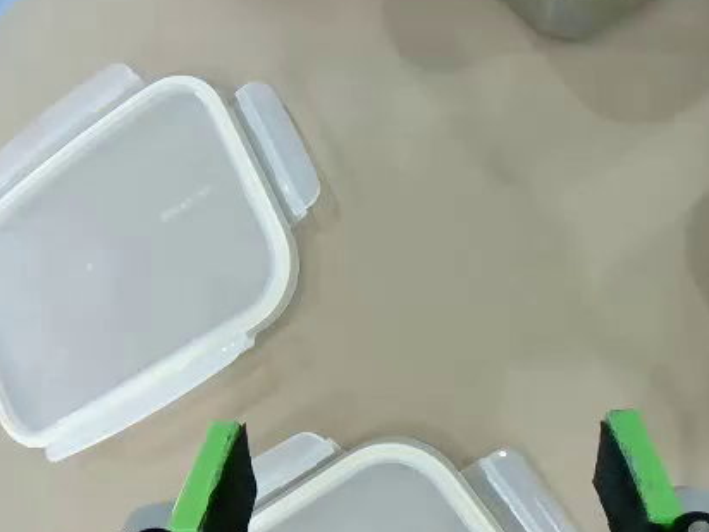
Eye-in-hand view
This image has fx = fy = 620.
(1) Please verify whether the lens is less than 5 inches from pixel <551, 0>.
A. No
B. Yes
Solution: A.
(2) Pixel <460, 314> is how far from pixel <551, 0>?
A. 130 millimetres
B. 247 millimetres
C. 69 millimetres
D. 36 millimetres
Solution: A.
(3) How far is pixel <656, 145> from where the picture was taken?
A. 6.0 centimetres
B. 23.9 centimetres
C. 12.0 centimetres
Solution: B.
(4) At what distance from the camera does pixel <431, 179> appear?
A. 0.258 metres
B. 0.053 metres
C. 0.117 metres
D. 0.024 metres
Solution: A.
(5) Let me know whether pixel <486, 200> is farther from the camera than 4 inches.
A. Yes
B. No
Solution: A.
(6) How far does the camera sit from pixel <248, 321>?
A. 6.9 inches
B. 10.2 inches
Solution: B.
